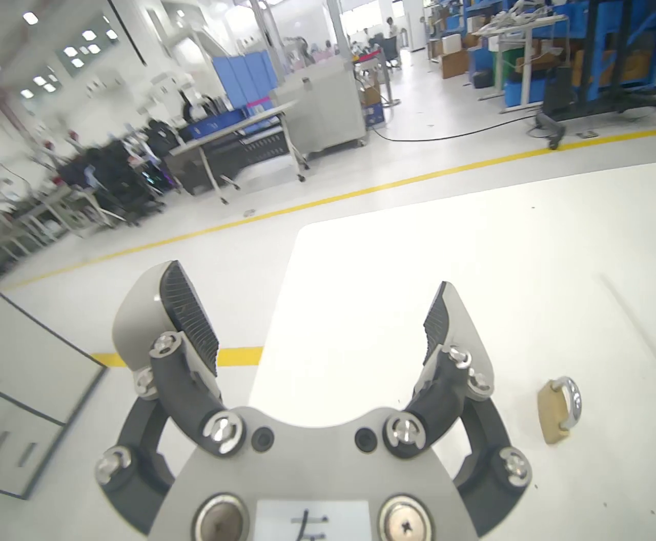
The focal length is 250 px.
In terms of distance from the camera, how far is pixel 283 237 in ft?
6.36

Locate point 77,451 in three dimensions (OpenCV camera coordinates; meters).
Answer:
(-1.254, 0.941, 1.141)

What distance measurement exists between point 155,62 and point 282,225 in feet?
17.12

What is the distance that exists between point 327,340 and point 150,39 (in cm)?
674.1

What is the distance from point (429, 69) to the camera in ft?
14.38

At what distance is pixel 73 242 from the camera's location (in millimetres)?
4284

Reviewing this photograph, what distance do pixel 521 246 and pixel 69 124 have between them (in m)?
7.03

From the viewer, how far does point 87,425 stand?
1.24 meters

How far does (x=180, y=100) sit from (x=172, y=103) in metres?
0.14

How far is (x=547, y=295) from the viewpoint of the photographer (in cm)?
27.6

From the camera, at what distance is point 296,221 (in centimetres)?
205.5

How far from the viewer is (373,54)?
145.37 inches

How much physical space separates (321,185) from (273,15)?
175.5 centimetres

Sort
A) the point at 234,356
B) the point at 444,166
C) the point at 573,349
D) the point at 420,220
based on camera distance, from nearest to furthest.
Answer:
the point at 573,349 < the point at 420,220 < the point at 234,356 < the point at 444,166

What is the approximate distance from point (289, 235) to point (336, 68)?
6.046ft

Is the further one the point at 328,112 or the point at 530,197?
the point at 328,112

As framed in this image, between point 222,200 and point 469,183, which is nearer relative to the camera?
point 469,183

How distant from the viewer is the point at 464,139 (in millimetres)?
2084

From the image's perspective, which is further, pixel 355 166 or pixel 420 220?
pixel 355 166

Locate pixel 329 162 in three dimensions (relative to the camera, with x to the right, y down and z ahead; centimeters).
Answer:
(13.0, -121.3, 273.3)

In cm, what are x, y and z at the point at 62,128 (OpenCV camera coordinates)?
(-490.6, -271.8, 423.7)

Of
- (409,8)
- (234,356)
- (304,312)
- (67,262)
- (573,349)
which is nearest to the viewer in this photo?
(573,349)

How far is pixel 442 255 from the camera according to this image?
1.208 feet
